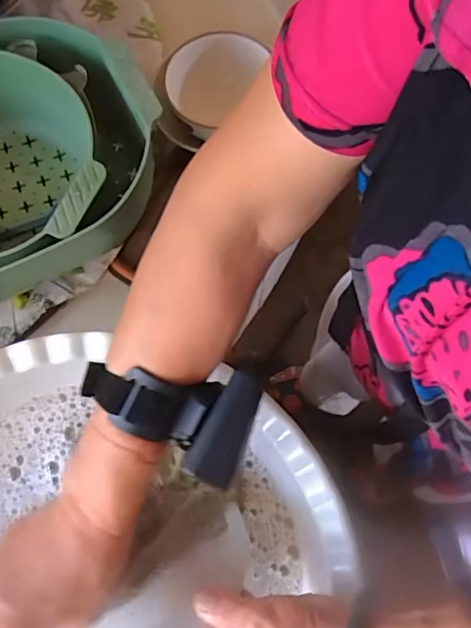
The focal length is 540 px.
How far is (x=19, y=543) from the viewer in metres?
0.330

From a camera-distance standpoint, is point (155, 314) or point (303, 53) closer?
point (303, 53)

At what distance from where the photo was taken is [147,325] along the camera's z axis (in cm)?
30.3

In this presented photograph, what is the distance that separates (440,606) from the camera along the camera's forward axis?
336mm

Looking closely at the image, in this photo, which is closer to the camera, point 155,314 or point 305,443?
point 155,314

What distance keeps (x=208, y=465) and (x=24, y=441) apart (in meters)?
0.215

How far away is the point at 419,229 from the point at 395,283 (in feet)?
0.103

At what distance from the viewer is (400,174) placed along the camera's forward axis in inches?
8.17

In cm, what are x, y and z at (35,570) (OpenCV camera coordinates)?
(-11.3, 14.4, 31.4)

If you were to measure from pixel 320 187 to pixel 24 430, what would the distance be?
1.106ft

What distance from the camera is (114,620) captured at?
1.213ft

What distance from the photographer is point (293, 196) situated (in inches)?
10.50

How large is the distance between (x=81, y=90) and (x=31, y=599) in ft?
1.263

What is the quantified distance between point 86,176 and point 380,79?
0.285 metres

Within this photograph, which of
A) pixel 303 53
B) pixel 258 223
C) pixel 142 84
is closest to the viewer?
pixel 303 53

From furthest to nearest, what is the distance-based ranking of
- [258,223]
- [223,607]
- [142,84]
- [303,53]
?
[142,84], [223,607], [258,223], [303,53]

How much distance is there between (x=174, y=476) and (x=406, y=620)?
0.603ft

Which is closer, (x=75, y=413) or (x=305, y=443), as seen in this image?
(x=305, y=443)

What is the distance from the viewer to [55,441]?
18.19 inches

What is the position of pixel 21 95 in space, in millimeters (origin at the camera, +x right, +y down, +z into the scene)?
(-200, -205, 492)

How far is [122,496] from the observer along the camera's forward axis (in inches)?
12.24

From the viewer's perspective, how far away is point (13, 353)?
41.8cm

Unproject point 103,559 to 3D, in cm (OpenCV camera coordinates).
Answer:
(-7.7, 14.1, 32.1)
